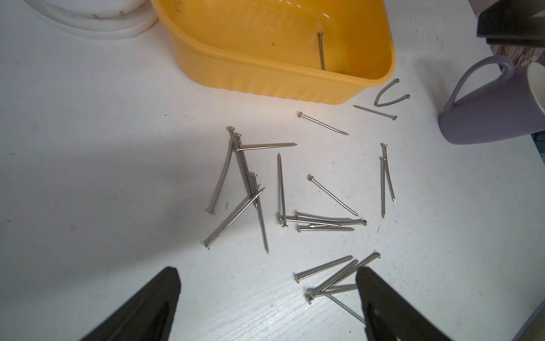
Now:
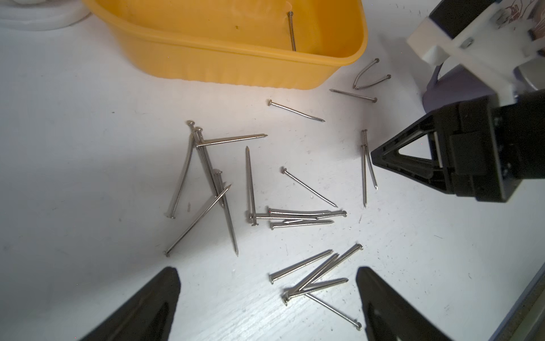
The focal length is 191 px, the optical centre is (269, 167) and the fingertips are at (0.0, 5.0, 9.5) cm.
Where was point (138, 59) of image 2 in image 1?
[190, 69]
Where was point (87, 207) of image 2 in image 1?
[141, 198]
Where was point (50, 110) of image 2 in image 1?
[114, 109]
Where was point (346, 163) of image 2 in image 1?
[367, 175]
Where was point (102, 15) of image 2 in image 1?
[171, 28]
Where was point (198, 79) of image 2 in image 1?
[239, 90]
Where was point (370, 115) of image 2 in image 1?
[390, 131]
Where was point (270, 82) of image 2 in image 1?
[303, 96]
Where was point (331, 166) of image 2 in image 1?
[353, 177]
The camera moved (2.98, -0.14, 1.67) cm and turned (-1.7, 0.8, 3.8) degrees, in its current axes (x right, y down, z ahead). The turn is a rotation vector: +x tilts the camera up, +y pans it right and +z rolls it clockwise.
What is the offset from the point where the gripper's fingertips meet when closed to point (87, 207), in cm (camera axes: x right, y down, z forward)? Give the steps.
Same point in image 1: (141, 198)
Lens distortion: small
With the camera's turn undone = (141, 198) rotated by (1.7, -0.8, -3.8) degrees = (140, 201)
Parallax in x = 140 - 87 = 53 px
Pixels from centre = 140 - 269 = -129 px
Depth = (focal length · move right - pixels from centre · move ahead) / parallax = (191 · 2.98 - (-129) · 1.67) / 53 = (569.18 - (-215.43)) / 53 = 784.61 / 53 = 14.8 cm
Right of the camera ≈ -14.1 cm
Down from the camera ≈ 2.9 cm
Offset = (right, down, depth) - fingertips = (-14.1, 2.9, 14.8) - (0.0, 5.0, 9.5) = (-14.1, -2.1, 5.3) cm
Between the fingers? no
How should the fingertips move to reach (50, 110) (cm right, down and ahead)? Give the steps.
Same point in image 1: (114, 109)
Lens distortion: small
With the camera's turn undone = (114, 109) rotated by (1.7, -0.8, -3.8) degrees = (104, 113)
Parallax in x = 104 - 50 = 54 px
Pixels from centre = 104 - 269 = -165 px
Depth = (focal length · move right - pixels from centre · move ahead) / parallax = (191 · 2.98 - (-165) · 1.67) / 54 = (569.18 - (-275.55)) / 54 = 844.73 / 54 = 15.6 cm
Right of the camera ≈ -18.0 cm
Down from the camera ≈ -4.4 cm
Offset = (right, down, depth) - fingertips = (-18.0, -4.4, 15.6) - (0.0, 5.0, 9.5) = (-18.0, -9.4, 6.1) cm
Between the fingers? no
